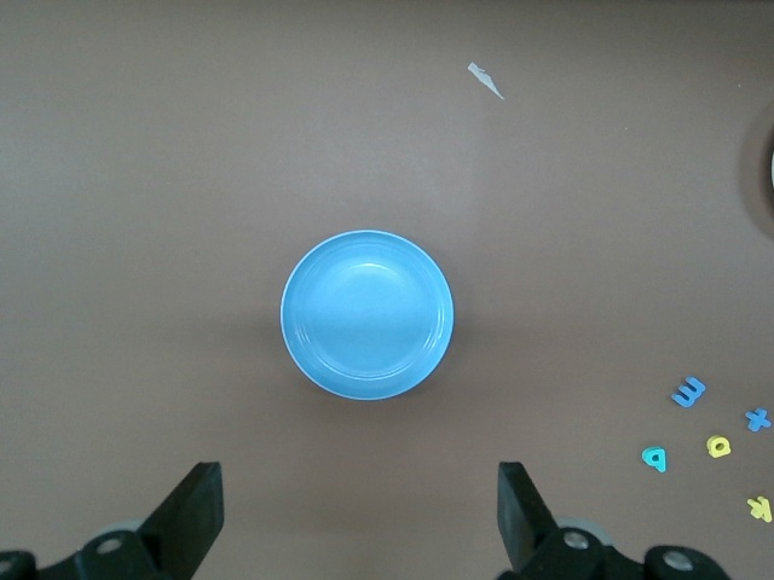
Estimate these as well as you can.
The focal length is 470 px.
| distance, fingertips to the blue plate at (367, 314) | 39 centimetres |
